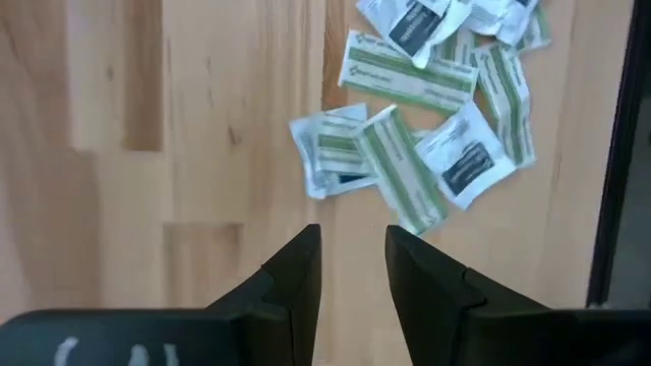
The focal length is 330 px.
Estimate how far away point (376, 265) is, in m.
0.217
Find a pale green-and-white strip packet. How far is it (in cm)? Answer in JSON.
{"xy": [502, 82], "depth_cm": 21.6}
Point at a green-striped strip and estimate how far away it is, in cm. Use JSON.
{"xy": [397, 65], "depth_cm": 19.9}
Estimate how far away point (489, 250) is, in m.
0.236
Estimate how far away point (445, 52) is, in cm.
20.3
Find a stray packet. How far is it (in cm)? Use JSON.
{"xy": [469, 163], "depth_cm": 21.8}
